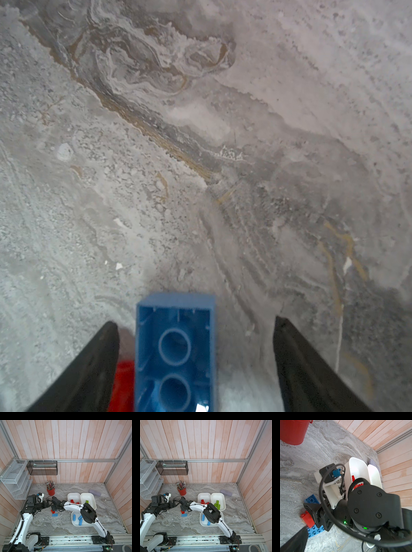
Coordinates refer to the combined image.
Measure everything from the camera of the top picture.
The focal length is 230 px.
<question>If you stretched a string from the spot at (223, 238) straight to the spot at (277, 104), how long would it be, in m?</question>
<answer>0.071 metres</answer>
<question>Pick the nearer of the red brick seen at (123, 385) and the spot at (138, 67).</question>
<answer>the red brick seen at (123, 385)</answer>
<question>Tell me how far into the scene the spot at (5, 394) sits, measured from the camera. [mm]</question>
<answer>120 millimetres</answer>
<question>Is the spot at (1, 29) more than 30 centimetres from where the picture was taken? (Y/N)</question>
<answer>N</answer>
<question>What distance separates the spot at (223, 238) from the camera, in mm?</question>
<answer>116 millimetres</answer>
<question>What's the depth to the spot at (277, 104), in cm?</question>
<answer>12.0 centimetres</answer>
